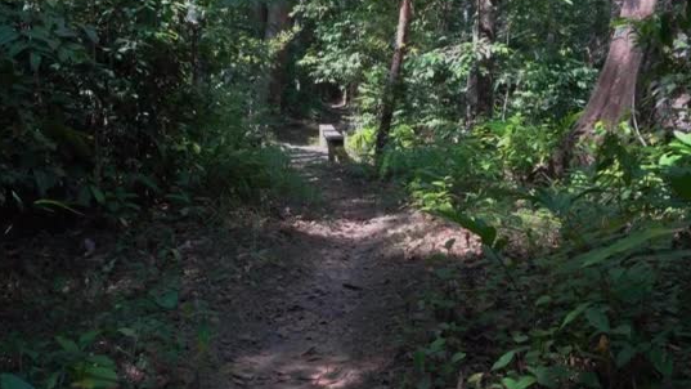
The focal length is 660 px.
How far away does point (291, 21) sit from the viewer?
21.2m

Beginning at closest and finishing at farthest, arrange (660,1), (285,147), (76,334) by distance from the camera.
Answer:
(76,334), (660,1), (285,147)

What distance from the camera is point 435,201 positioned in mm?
7450

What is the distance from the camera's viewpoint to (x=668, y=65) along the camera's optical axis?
4834 millimetres

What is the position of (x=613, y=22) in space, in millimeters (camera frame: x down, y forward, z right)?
(-1367, 5274, 2130)

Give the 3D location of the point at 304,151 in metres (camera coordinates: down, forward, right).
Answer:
(-1.06, 16.27, -1.02)

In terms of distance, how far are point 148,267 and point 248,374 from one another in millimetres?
1710

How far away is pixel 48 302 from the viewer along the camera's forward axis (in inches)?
185

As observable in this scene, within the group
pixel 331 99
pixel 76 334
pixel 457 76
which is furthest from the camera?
pixel 331 99

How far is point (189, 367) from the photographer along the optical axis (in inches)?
159

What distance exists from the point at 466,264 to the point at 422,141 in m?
7.07

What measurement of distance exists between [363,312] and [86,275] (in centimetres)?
220

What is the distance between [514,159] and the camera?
8.82 m

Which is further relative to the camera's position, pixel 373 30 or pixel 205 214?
pixel 373 30

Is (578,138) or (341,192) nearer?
(578,138)

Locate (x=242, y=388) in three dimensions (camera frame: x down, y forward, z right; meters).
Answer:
(1.20, 4.06, -0.64)

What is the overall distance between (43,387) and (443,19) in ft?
49.0

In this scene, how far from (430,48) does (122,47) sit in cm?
959

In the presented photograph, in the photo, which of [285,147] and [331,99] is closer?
[285,147]

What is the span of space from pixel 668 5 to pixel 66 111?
6.15 meters

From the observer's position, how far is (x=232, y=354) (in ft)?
14.7

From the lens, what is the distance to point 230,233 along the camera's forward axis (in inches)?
256

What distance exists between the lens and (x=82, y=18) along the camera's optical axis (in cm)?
583
